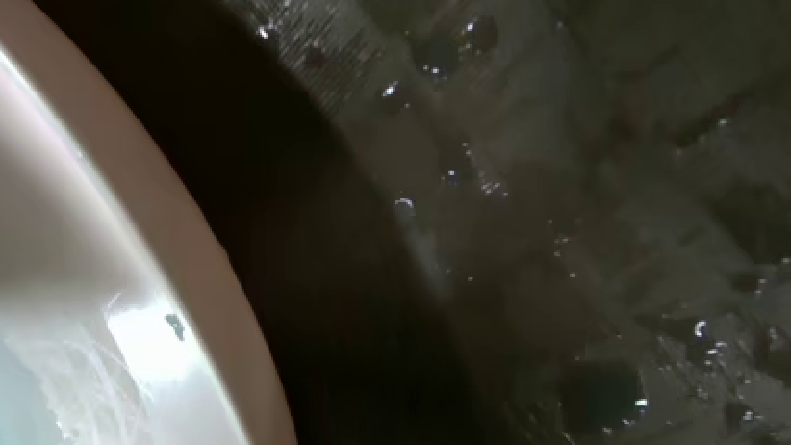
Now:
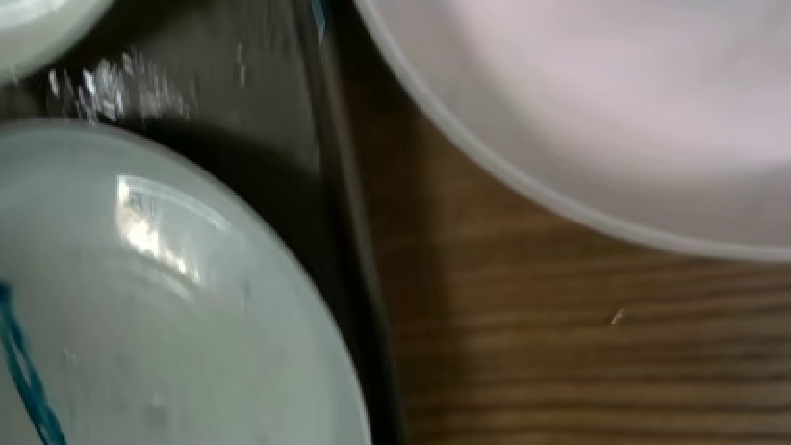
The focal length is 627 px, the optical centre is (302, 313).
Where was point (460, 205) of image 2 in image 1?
out of view
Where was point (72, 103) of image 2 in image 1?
out of view
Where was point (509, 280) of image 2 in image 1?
out of view
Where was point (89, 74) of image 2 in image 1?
out of view
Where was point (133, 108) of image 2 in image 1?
out of view
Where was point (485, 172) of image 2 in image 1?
out of view
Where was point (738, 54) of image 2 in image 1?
out of view
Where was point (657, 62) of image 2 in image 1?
out of view
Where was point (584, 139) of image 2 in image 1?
out of view
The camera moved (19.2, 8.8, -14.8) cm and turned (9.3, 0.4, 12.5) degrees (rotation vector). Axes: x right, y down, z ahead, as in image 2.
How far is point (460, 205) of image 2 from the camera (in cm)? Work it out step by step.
Same point in image 1: out of view, so can't triangulate
Estimated depth ≈ 15.7 cm
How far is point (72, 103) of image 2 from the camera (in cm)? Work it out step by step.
Same point in image 1: out of view, so can't triangulate
Estimated depth ≈ 18.3 cm
